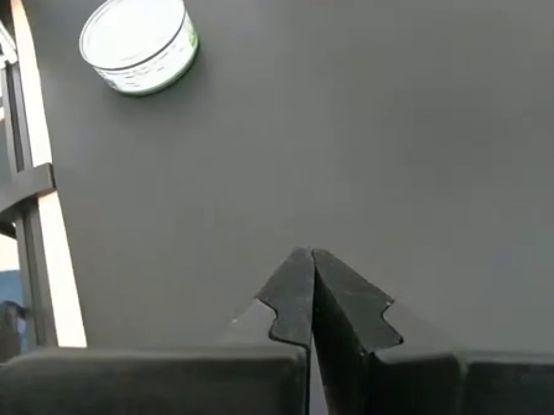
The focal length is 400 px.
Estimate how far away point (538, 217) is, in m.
0.210
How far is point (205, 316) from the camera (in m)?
0.227
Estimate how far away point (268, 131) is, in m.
0.271
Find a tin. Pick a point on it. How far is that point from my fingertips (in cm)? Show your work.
Where the fingertips would meet: at (312, 262), depth: about 10.9 cm
Tin: at (139, 39), depth: about 29.3 cm
Forward = object depth - fingertip depth = 29.3 - 10.9 = 18.4 cm
Right of the fingertips: about -10.9 cm
Down from the fingertips: about -13.2 cm
Total distance = sqrt(forward^2 + right^2 + down^2) = sqrt(18.4^2 + (-10.9)^2 + (-13.2)^2) = 25.1 cm
